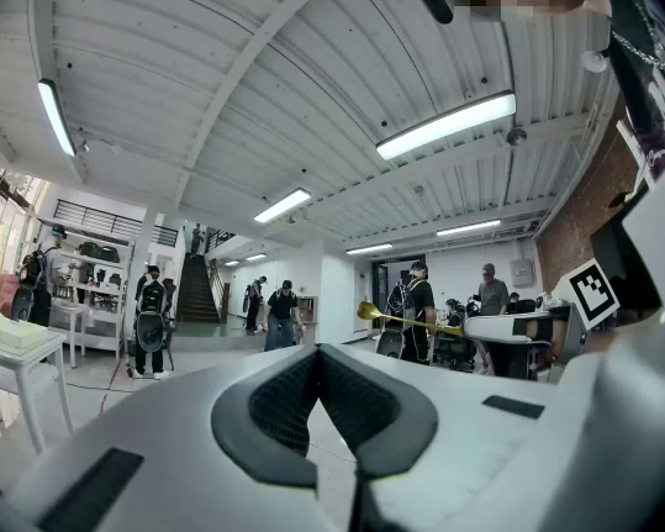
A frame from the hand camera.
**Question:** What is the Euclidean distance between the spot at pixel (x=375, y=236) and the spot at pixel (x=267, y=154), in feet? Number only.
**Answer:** 10.7

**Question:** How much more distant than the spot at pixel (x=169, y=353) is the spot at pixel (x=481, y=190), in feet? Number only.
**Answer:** 1.5

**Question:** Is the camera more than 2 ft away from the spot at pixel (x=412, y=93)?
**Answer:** Yes.

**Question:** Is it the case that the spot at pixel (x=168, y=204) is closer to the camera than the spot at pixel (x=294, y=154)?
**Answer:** No.

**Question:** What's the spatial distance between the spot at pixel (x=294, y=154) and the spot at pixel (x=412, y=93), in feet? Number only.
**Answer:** 4.7

